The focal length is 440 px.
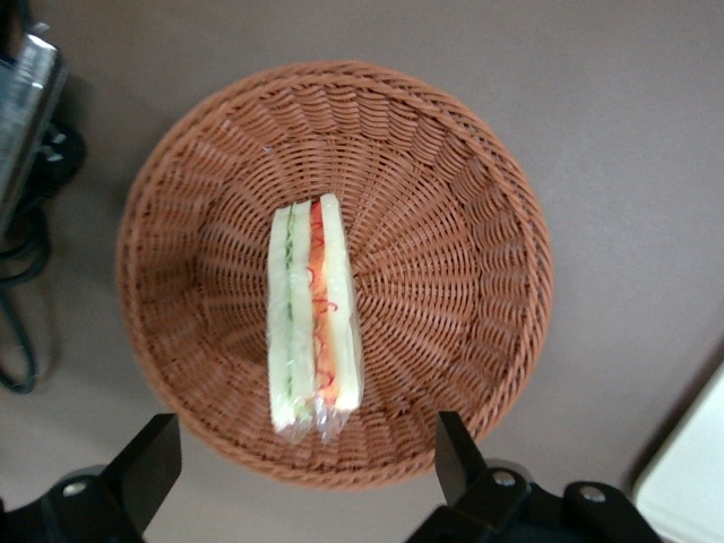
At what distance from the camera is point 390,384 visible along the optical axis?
0.350 meters

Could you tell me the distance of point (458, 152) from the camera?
0.282 m

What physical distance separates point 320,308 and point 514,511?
0.571ft

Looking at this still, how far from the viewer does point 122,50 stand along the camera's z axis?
0.322m

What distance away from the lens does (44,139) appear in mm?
305

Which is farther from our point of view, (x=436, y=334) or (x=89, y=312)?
(x=89, y=312)

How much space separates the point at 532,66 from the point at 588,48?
40 mm

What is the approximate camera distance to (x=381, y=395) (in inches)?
13.93

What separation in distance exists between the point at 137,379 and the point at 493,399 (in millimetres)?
293

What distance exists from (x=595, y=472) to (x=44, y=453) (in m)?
0.483

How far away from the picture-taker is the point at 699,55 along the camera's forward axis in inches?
11.84

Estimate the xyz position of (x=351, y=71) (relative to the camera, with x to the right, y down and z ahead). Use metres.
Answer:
(-0.008, -0.124, 0.264)

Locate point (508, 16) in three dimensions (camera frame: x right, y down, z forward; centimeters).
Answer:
(10.0, -18.2, 30.3)

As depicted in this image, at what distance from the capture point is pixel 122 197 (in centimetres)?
34.3

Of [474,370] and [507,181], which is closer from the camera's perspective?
[507,181]

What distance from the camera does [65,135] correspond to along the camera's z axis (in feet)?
1.044

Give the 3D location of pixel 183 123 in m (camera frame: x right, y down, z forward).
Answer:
(-0.114, -0.097, 0.274)

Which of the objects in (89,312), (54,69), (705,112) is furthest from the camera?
(89,312)

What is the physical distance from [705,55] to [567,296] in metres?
0.188

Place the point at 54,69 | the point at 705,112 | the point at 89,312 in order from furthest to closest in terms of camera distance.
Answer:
1. the point at 89,312
2. the point at 705,112
3. the point at 54,69

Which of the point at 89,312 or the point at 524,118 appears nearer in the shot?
the point at 524,118

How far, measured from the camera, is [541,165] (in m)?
0.321

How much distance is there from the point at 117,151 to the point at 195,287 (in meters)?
0.121
